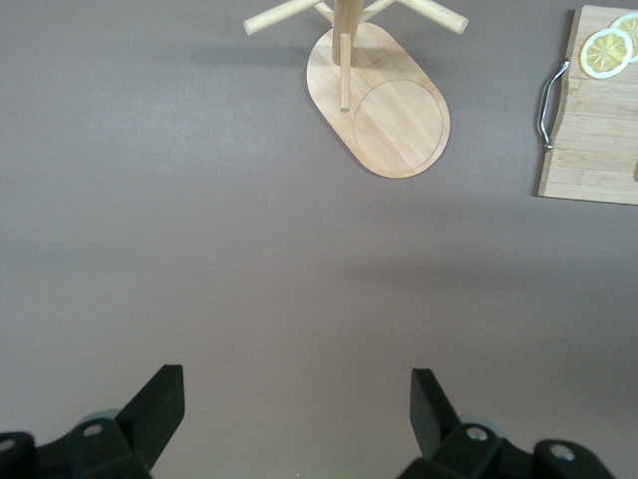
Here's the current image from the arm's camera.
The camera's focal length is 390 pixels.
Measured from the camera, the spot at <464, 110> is 0.521 m away.
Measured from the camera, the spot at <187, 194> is 0.546 m away.
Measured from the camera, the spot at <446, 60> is 0.508 m away.
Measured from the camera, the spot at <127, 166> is 0.537 m away.
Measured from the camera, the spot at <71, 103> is 0.520 m away.
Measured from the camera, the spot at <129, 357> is 0.599 m away.
